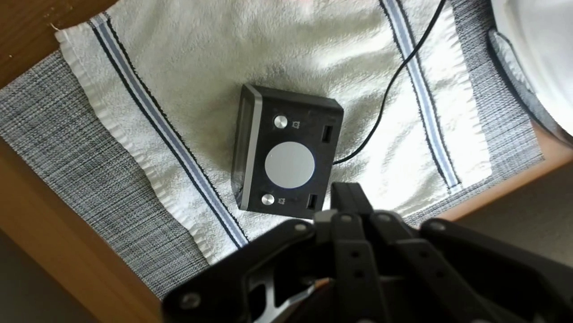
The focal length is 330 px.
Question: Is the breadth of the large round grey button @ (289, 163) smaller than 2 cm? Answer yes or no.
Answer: no

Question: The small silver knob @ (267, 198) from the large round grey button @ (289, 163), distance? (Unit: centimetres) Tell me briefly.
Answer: My estimate is 3.6 cm.

